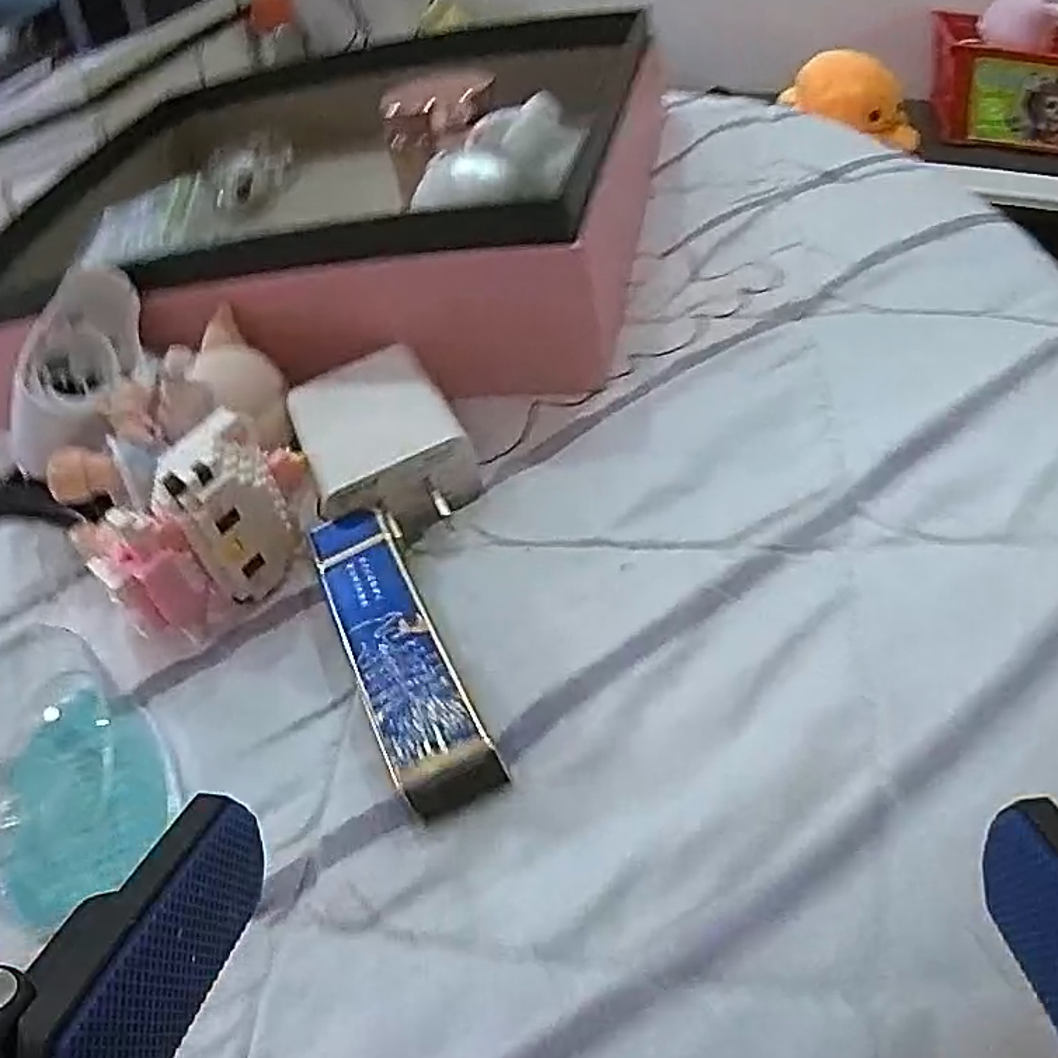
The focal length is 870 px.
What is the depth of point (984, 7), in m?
1.067
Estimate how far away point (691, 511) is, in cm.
20.3
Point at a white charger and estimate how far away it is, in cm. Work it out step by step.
Location: (379, 432)
Edge pixels: (313, 480), (457, 419)
Apparent span = sqrt((457 - 313)^2 + (480 - 419)^2) = 156 px
Actual span: about 3.8 cm
Depth = focal length * actual span / apparent span = 870 * 3.8 / 156 = 21.2 cm
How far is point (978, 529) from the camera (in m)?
0.188
